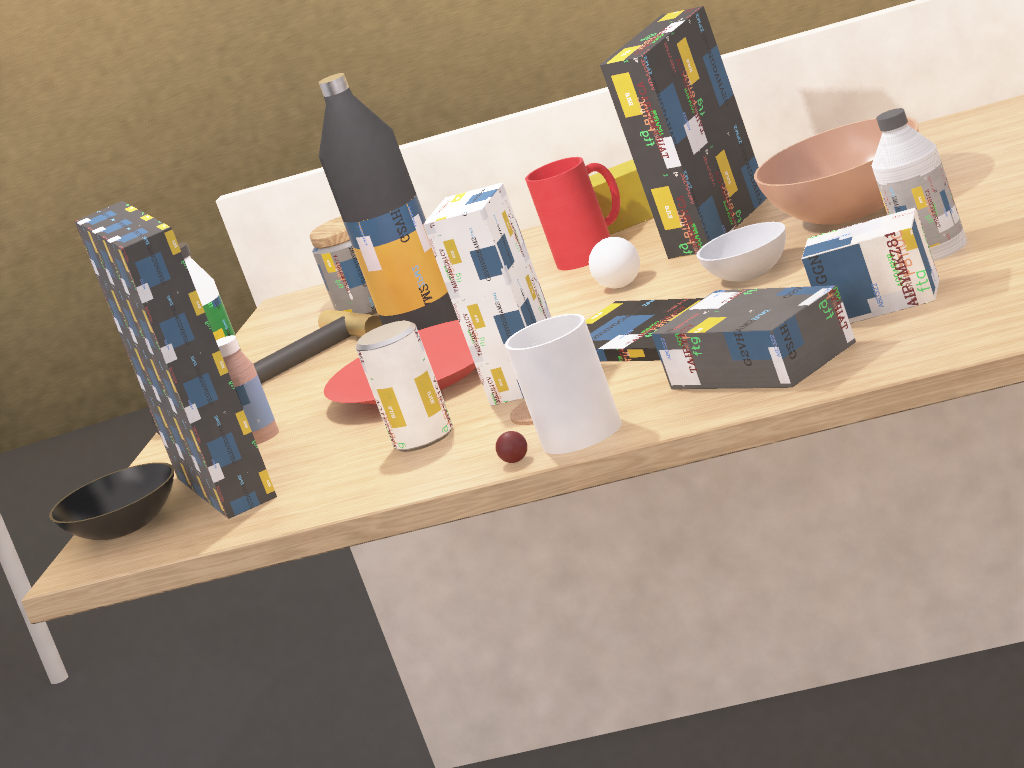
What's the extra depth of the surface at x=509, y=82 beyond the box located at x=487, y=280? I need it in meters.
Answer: Approximately 2.81m.
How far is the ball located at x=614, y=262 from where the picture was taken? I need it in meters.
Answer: Approximately 4.12m.
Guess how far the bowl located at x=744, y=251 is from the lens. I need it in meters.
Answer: Approximately 4.06m.
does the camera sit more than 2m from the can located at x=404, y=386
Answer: Yes.
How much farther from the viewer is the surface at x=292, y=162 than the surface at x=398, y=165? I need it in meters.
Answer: Approximately 2.57m.
